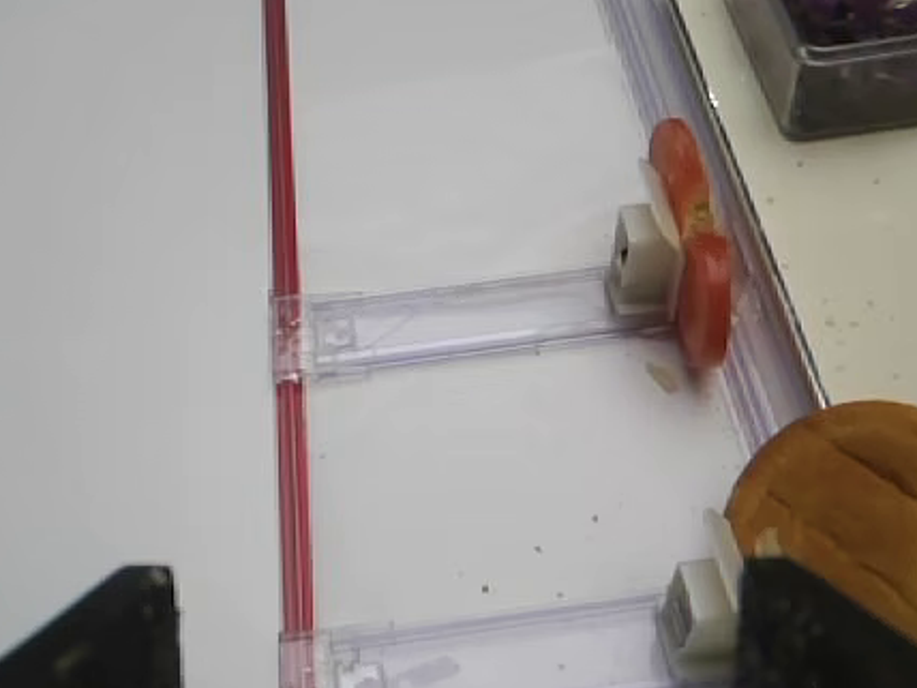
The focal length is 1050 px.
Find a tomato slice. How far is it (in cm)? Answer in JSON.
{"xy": [708, 279], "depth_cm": 34.5}
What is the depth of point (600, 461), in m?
0.372
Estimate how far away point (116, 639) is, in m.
0.100
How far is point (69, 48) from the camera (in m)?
0.511
